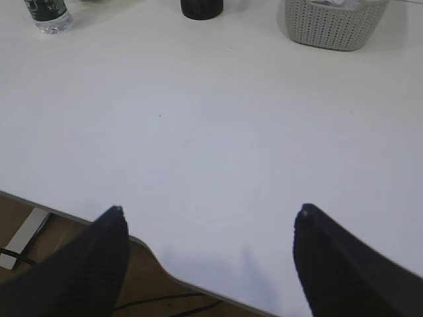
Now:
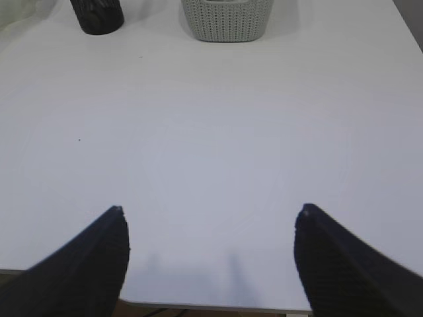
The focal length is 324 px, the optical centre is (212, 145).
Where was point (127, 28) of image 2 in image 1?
[225, 18]
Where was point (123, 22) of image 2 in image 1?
[222, 11]
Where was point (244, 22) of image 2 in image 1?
[346, 31]
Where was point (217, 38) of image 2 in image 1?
[312, 42]
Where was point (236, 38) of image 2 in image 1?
[332, 45]
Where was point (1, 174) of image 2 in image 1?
[89, 131]
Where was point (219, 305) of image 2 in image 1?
[259, 307]
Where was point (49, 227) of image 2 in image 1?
[119, 188]
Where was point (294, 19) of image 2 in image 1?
[401, 36]
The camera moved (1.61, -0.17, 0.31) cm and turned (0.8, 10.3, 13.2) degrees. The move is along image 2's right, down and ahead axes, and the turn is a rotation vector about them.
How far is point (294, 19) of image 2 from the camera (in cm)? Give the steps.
In image 1: (401, 36)
Lens distortion: small
Corrected for the turn = (401, 36) rotated by (-0.8, -10.3, -13.2) degrees = (303, 18)
Shift in x = 303 − 294 = 9 px, too small to triangulate
Estimated depth ≈ 57.6 cm
